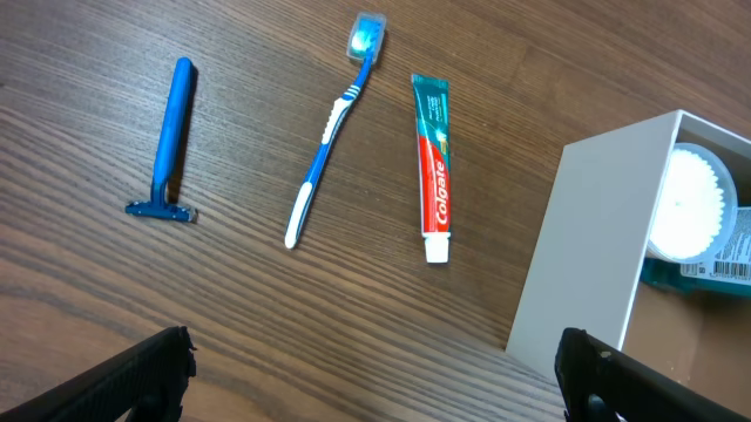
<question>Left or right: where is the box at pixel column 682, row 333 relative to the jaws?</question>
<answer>Right</answer>
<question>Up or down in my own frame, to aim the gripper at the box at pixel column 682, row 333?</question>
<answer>Down</answer>
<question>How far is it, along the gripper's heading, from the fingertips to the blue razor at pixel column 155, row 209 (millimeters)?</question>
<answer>Approximately 158 mm</answer>
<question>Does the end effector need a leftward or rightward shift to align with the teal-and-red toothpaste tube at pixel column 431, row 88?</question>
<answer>Right</answer>
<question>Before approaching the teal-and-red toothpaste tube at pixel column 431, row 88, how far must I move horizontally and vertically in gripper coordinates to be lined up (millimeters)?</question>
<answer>43 mm right, 28 mm up</answer>
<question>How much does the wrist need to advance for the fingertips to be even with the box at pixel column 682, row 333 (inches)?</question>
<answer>Approximately 7.3 in</answer>
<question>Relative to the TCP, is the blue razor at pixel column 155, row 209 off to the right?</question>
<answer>No</answer>
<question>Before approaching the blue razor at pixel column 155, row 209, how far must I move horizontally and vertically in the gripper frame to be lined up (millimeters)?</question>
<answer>148 mm left, 38 mm down</answer>
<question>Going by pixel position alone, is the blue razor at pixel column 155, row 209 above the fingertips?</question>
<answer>Yes</answer>
